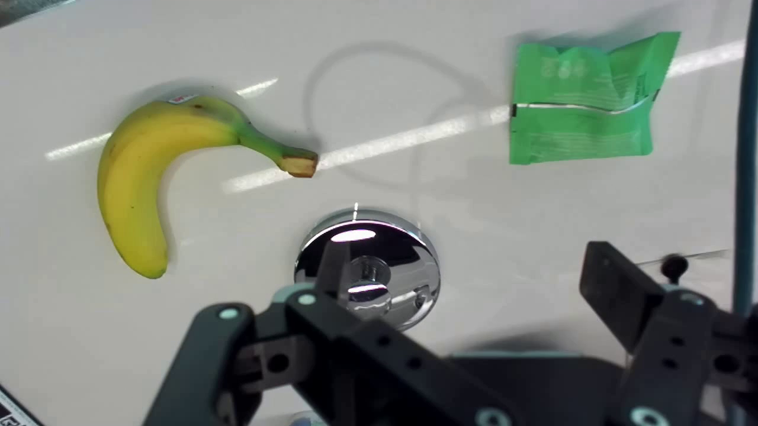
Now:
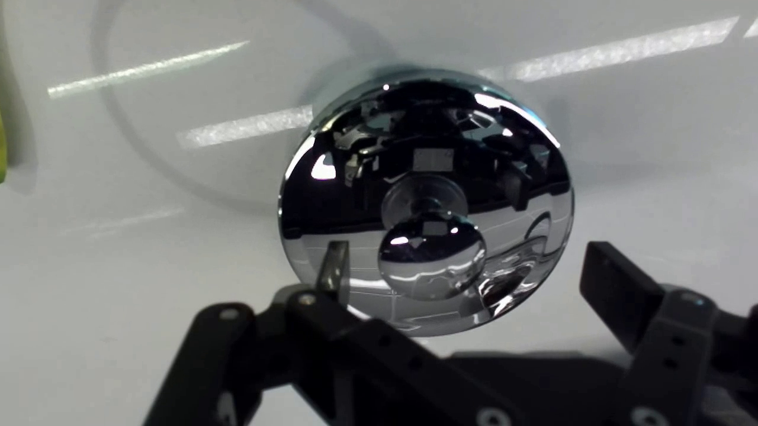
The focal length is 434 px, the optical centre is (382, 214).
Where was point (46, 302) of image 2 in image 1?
[177, 326]
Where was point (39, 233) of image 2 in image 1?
[176, 292]
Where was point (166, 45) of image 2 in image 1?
[237, 208]
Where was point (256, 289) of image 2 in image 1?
hidden
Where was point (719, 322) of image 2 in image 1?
on the gripper
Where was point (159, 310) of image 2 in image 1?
hidden
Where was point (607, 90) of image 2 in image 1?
[446, 213]
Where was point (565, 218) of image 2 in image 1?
[435, 273]
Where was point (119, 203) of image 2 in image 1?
[215, 276]
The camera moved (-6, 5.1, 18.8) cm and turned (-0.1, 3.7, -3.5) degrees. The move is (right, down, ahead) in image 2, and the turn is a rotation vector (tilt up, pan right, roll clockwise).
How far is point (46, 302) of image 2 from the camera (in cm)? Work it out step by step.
In image 1: (177, 326)
Lens distortion: small
With the camera's turn undone = (177, 326) rotated by (0.1, -3.7, 3.5) degrees = (135, 315)
Disparity in x = 135 - 46 = 89 px
Pixels from centre = 135 - 382 = -247 px
Depth = (focal length * move right - pixels from centre * move ahead) / disparity = (434 * (-6) - (-247) * 18.8) / 89 = (-2604 - (-4643.6)) / 89 = 2039.6 / 89 = 22.9 cm
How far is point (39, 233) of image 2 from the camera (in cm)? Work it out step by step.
In image 1: (176, 292)
Lens distortion: small
With the camera's turn undone = (176, 292) rotated by (0.1, -3.7, 3.5) degrees = (136, 280)
Disparity in x = 136 - 39 = 97 px
Pixels from centre = 136 - 382 = -246 px
Depth = (focal length * move right - pixels from centre * move ahead) / disparity = (434 * (-6) - (-246) * 18.8) / 97 = (-2604 - (-4624.8)) / 97 = 2020.8 / 97 = 20.8 cm
